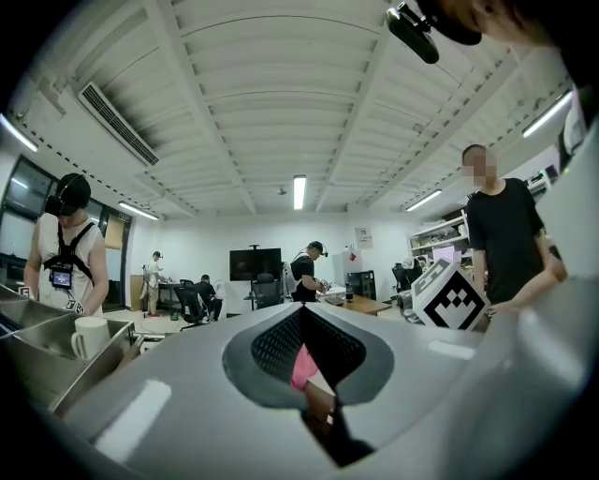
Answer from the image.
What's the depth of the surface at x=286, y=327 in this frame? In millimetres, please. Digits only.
81

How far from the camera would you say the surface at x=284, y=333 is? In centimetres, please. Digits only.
7.8

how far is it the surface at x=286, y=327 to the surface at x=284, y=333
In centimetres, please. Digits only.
0.4

